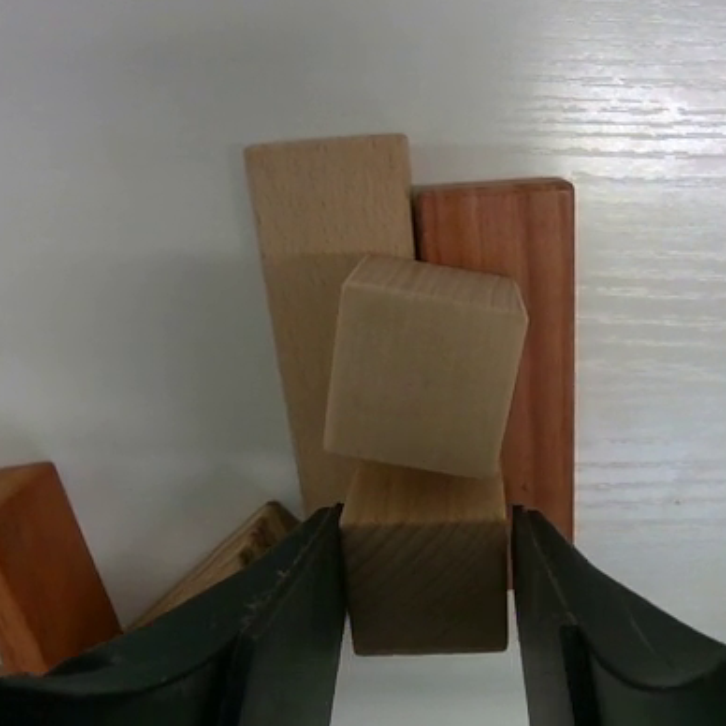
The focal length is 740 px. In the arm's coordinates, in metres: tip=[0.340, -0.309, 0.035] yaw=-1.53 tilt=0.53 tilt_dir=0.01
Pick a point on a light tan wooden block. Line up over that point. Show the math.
Light tan wooden block: pixel (425, 592)
Where the gripper would land: (426, 524)
Offset right in the picture ~ 0.001 m
Offset up in the picture ~ -0.003 m
Picture right, in the arm's axes = (cos(yaw), sin(yaw)) = (cos(-1.53), sin(-1.53)) = (0.041, -0.999)
Picture up, in the arm's axes = (-sin(yaw), cos(yaw)) = (0.999, 0.041)
Move = offset right * picture right + offset up * picture up = 0.001 * (0.041, -0.999) + (-0.003) * (0.999, 0.041) = (-0.003, -0.001) m
Goal = tip + move = (0.340, -0.309) + (-0.003, -0.001) = (0.337, -0.310) m
Distance to move = sqrt((-0.003)**2 + (-0.001)**2) = 0.003 m
Lined up before moving (within 0.02 m)? 0.003 < 0.02, so yes
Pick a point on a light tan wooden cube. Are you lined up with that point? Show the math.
Light tan wooden cube: pixel (425, 367)
Where the gripper would land: (426, 524)
Offset right in the picture ~ 0.002 m
Offset up in the picture ~ 0.038 m
Picture right, in the arm's axes = (cos(yaw), sin(yaw)) = (cos(-1.53), sin(-1.53)) = (0.041, -0.999)
Picture up, in the arm's axes = (-sin(yaw), cos(yaw)) = (0.999, 0.041)
Move = offset right * picture right + offset up * picture up = 0.002 * (0.041, -0.999) + 0.038 * (0.999, 0.041) = (0.038, 0.000) m
Goal = tip + move = (0.340, -0.309) + (0.038, 0.000) = (0.378, -0.309) m
Distance to move = sqrt(0.038**2 + 0.000**2) = 0.038 m
Lined up (within 0.02 m)? 0.038 >= 0.02, so no
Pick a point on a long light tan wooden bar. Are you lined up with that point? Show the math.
Long light tan wooden bar: pixel (313, 227)
Where the gripper would land: (426, 524)
Offset right in the picture ~ -0.021 m
Offset up in the picture ~ 0.058 m
Picture right, in the arm's axes = (cos(yaw), sin(yaw)) = (cos(-1.53), sin(-1.53)) = (0.041, -0.999)
Picture up, in the arm's axes = (-sin(yaw), cos(yaw)) = (0.999, 0.041)
Move = offset right * picture right + offset up * picture up = -0.021 * (0.041, -0.999) + 0.058 * (0.999, 0.041) = (0.057, 0.023) m
Goal = tip + move = (0.340, -0.309) + (0.057, 0.023) = (0.397, -0.286) m
Distance to move = sqrt(0.057**2 + 0.023**2) = 0.061 m
Lined up (within 0.02 m)? 0.061 >= 0.02, so no
